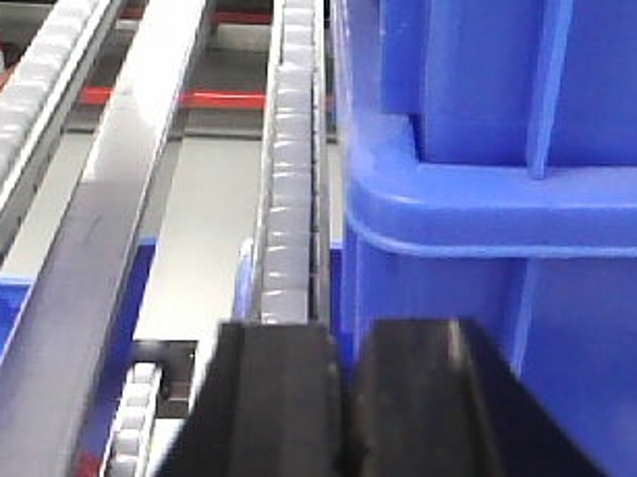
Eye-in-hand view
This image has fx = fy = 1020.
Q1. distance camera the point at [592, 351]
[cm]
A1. 27.7cm

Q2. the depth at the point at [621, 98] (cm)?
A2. 24.5cm

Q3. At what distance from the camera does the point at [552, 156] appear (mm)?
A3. 253mm

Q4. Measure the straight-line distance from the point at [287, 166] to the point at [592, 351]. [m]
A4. 0.323m

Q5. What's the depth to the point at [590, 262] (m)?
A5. 0.260m

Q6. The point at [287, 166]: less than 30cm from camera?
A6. no

